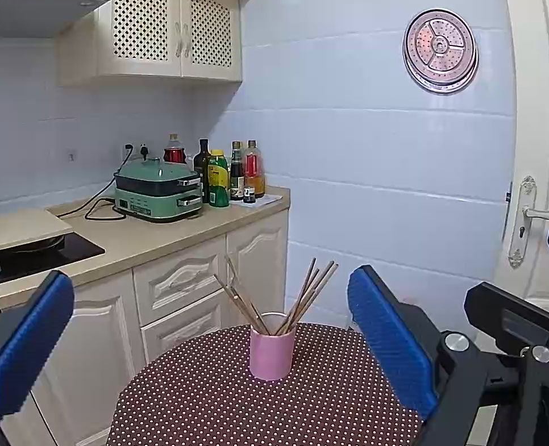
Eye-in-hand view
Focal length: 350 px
**Question:** Measure the surface at 18,40 to the surface at 213,120, straight line. Roughly is fine.
**Answer:** 3 ft

**Question:** Need depth of the surface at 312,226 from the camera. Roughly is fine.
**Answer:** 5 ft

**Question:** I'd like the distance from the camera to the surface at 213,120. Roughly is fine.
**Answer:** 6 ft

**Question:** Compute the depth of the surface at 65,138 in camera coordinates. Roughly is fine.
**Answer:** 4 ft

**Question:** Work out how far the surface at 18,40 is from the camera's viewpoint. Roughly is fine.
**Answer:** 3 ft

**Question:** Tell me how much more distant the surface at 395,120 is than the surface at 213,387. Roughly is fine.
**Answer:** 2 ft

**Question:** How far into the scene is the surface at 346,171, counting from the camera? Roughly is fine.
**Answer:** 5 ft

**Question:** Estimate the real-world distance between the surface at 346,171 and the surface at 312,226. Roughly is fine.
**Answer:** 1 ft

